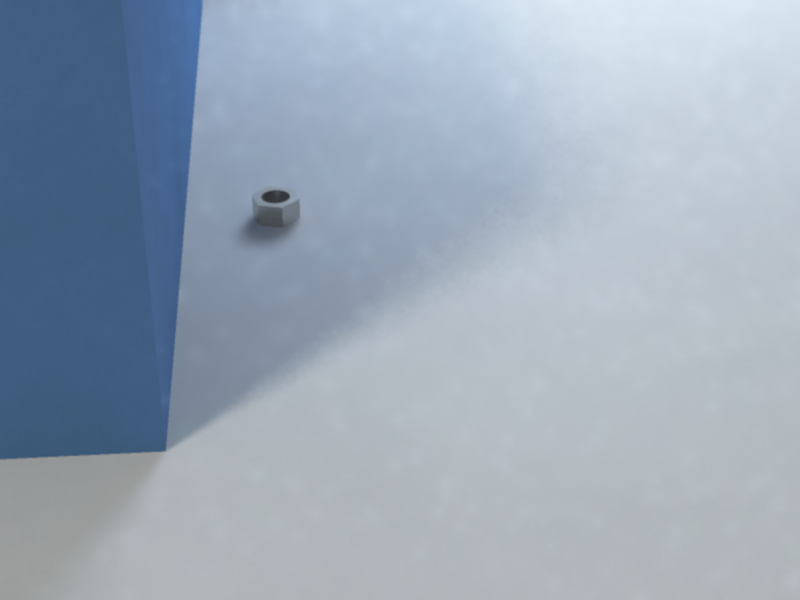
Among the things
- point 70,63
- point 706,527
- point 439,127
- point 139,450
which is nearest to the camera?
point 70,63

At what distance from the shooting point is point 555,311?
0.41 meters

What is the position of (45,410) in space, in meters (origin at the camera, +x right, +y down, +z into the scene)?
(-0.082, 0.026, 0.350)

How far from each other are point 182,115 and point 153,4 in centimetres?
9.1

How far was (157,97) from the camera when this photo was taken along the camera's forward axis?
1.236 feet

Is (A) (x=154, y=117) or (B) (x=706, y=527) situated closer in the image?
(B) (x=706, y=527)

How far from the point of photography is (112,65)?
308 mm

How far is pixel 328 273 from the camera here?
430 millimetres

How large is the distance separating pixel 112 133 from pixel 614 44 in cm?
30.4

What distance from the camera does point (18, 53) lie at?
0.999 feet

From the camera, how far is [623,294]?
420 mm

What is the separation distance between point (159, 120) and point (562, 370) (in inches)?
4.73

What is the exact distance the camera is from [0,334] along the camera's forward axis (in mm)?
338

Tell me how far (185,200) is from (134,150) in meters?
0.15

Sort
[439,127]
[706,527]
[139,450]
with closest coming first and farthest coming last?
[706,527]
[139,450]
[439,127]

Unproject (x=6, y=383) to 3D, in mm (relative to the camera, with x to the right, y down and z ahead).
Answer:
(-90, 19, 345)

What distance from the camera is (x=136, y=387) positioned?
34.9 cm

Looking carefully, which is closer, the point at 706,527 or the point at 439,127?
the point at 706,527

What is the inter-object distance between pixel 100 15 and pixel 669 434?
6.52 inches

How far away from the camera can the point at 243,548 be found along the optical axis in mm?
329

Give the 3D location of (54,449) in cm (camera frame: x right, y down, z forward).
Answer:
(-8.1, 3.5, 35.6)

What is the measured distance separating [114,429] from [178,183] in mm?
104
